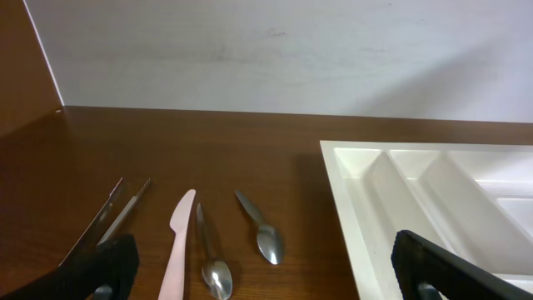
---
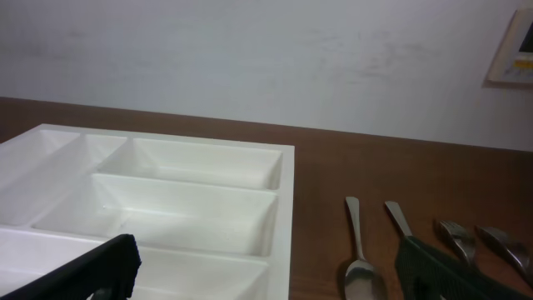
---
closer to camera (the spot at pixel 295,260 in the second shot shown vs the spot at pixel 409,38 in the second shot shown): spot at pixel 295,260 in the second shot shown
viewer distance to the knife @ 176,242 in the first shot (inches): 12
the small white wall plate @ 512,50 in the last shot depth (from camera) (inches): 19
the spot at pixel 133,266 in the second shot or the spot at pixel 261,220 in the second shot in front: spot at pixel 133,266 in the second shot
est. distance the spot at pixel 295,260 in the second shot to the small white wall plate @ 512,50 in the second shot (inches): 21
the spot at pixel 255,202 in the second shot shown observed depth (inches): 13
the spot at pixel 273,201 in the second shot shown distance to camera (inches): 13
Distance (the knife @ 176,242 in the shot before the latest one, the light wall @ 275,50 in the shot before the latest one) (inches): 16
